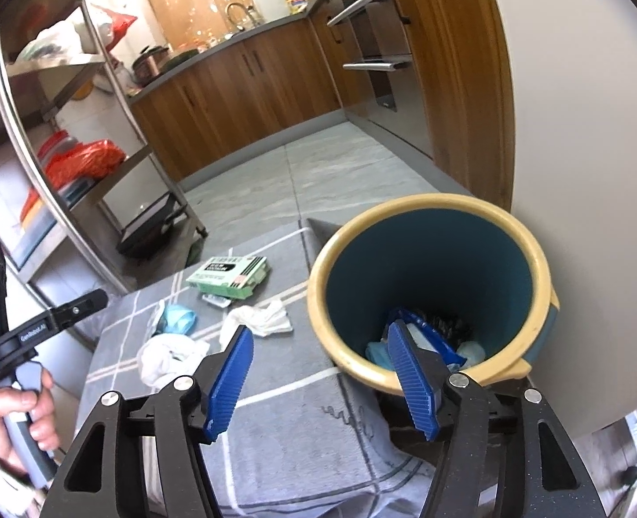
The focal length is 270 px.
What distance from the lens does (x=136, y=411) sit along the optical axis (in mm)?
63

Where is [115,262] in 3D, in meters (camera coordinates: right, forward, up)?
(-0.844, 0.898, -0.011)

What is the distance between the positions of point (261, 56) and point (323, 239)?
1.43m

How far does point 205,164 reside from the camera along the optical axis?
1.59 metres

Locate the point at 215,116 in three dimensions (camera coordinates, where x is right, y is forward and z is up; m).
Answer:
(-0.630, 1.413, 0.870)

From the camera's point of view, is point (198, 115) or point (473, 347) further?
point (198, 115)

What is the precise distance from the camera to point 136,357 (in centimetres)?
35.7

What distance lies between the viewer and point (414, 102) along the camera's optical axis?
0.63 metres

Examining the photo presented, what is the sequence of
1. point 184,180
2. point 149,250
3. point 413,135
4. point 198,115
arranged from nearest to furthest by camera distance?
point 413,135, point 149,250, point 198,115, point 184,180

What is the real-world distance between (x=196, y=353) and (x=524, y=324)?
0.36 meters

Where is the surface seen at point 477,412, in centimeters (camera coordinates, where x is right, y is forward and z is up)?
(4.5, 5.8, -4.3)

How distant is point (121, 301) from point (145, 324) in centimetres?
16.5

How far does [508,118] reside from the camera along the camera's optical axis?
0.32 metres

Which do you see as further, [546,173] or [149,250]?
[149,250]

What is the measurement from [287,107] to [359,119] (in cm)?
47.2

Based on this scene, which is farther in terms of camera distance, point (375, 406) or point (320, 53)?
point (320, 53)

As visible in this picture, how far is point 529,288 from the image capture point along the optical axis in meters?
0.21

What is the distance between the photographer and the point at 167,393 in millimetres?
67

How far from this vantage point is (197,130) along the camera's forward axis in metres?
1.44

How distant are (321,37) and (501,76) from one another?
127.6 cm

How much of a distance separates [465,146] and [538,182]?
1.098 ft

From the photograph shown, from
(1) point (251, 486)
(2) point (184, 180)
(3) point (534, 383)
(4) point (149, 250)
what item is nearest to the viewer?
(1) point (251, 486)

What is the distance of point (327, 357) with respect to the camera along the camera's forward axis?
25.7 cm
